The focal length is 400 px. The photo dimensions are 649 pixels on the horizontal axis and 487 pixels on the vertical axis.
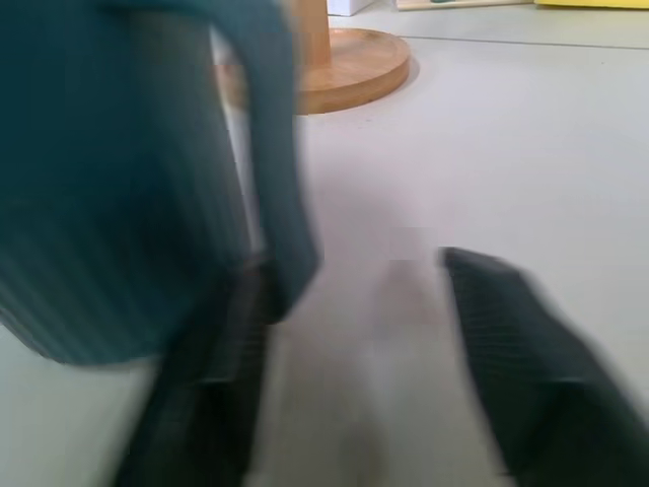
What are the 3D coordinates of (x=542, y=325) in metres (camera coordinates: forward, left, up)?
(0.066, -0.037, -0.014)

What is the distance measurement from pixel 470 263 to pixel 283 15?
0.203 feet

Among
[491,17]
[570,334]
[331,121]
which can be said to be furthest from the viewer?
[491,17]

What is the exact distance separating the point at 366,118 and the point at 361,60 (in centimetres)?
5.9

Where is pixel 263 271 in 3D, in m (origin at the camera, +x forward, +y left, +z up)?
(0.082, 0.012, -0.006)

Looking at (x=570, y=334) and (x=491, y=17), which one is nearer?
(x=570, y=334)

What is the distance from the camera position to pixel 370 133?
214 mm

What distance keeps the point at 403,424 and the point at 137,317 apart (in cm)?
6.7

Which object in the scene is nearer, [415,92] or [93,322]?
[93,322]

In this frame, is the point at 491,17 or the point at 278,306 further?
the point at 491,17

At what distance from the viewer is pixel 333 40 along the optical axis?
28.9 cm

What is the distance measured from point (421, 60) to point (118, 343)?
10.71 inches

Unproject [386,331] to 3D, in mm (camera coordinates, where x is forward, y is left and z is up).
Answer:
(112, -19, -25)

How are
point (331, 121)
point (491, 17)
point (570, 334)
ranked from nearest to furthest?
1. point (570, 334)
2. point (331, 121)
3. point (491, 17)

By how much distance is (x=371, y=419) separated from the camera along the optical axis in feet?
0.310

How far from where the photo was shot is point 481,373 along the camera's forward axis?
3.09 inches

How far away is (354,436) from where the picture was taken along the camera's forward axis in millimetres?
91

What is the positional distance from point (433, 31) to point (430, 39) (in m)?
0.021

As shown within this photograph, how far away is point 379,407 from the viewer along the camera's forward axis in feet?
0.317

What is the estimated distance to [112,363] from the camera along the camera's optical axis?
0.107 m

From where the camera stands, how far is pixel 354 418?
0.311 ft

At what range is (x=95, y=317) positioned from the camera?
0.093 metres

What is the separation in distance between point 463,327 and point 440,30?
0.331 metres
